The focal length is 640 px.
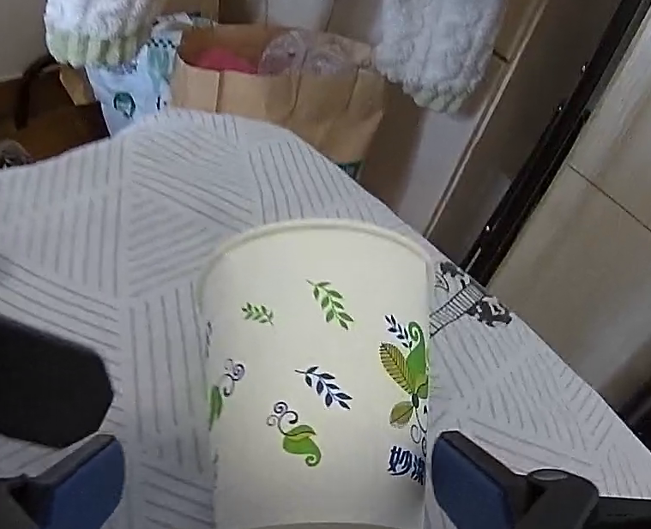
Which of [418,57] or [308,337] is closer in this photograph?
[308,337]

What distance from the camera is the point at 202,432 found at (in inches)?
7.41

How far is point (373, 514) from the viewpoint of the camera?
131mm

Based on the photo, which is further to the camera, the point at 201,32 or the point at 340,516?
the point at 201,32

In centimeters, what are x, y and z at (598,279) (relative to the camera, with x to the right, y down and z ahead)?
(38.2, 1.8, 83.7)

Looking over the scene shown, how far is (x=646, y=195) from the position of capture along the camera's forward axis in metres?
0.750

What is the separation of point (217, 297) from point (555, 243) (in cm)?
78.5

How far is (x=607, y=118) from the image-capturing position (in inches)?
29.45

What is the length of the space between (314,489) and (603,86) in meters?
0.749

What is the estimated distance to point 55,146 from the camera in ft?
4.114

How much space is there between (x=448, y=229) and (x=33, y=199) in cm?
101.9

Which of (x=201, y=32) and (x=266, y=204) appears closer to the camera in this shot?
(x=266, y=204)

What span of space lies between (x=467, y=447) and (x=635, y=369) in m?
0.842

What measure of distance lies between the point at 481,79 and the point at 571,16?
0.204 meters

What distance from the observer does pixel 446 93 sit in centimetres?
89.4

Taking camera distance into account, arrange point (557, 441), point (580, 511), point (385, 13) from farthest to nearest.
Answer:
1. point (385, 13)
2. point (557, 441)
3. point (580, 511)

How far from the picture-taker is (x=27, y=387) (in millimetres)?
86

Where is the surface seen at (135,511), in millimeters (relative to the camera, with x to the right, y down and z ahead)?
(-53, 69, 164)

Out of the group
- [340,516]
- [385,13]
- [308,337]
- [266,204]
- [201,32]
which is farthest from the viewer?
[201,32]

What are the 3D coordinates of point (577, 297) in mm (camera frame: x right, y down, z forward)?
(363, 44, 869)

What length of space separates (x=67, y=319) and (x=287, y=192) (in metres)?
0.115

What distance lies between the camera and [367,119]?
94.5 centimetres

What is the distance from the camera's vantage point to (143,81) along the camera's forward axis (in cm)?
98.1
